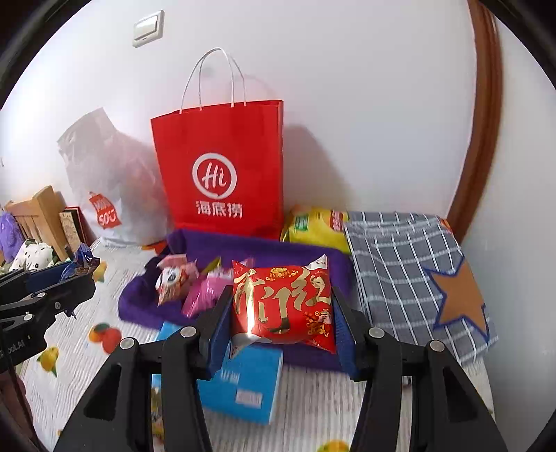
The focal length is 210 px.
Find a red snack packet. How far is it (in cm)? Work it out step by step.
Pixel: (280, 305)
Edges: (232, 307), (331, 304)
Apparent span = sqrt((331 - 232)**2 + (307 - 304)**2) = 99 px
Physical span ~ 4.8 cm
Depth = focal length * physical span / apparent span = 210 * 4.8 / 99 = 10.2 cm
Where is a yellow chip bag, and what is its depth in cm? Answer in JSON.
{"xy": [319, 226], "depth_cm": 41.8}
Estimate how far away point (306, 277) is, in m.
0.103
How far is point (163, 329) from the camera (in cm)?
21.8
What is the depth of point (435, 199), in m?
0.450
